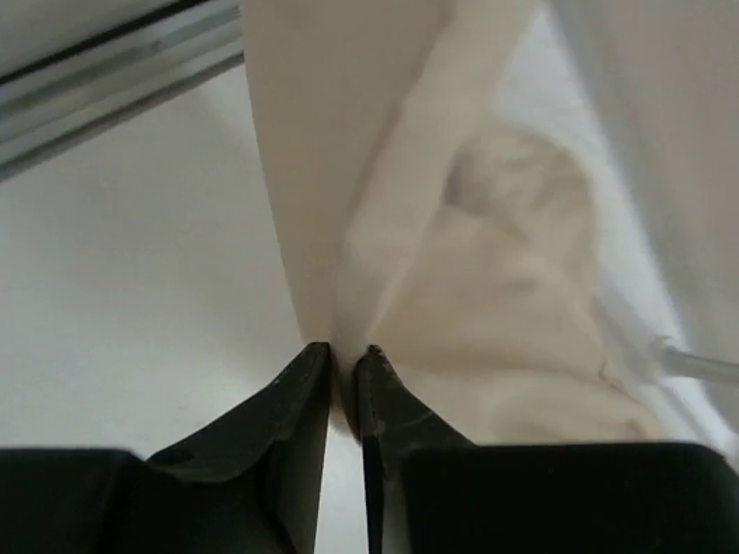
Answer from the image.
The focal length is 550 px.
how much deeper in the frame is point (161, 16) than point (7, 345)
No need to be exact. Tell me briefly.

Around 6 cm, I think.

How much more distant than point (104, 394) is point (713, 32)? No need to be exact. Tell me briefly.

About 14 cm further away.

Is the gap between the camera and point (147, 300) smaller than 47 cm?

yes

